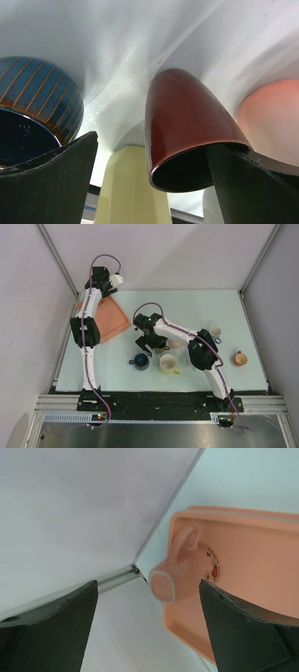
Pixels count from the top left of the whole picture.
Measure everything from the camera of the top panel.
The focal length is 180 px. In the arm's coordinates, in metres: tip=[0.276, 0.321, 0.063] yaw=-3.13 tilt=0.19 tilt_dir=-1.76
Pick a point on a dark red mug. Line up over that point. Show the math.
Dark red mug: pixel (186, 116)
Where the gripper would land: (150, 134)
Gap right in the picture ≈ 0.021 m
Gap up in the picture ≈ 0.039 m
Picture right, in the arm's axes = (cos(yaw), sin(yaw)) = (cos(-3.13), sin(-3.13)) = (-1.000, -0.012)
Picture up, in the arm's axes = (-sin(yaw), cos(yaw)) = (0.012, -1.000)
Move = gap right * picture right + gap up * picture up = 0.021 * (-1.000, -0.012) + 0.039 * (0.012, -1.000) = (-0.021, -0.039) m
Goal = tip + move = (0.276, 0.321) + (-0.021, -0.039) = (0.255, 0.282) m
Length of the move = sqrt((-0.021)^2 + (-0.039)^2) = 0.044 m
Lined up to begin with (within 0.02 m)? 0.044 >= 0.02, so no
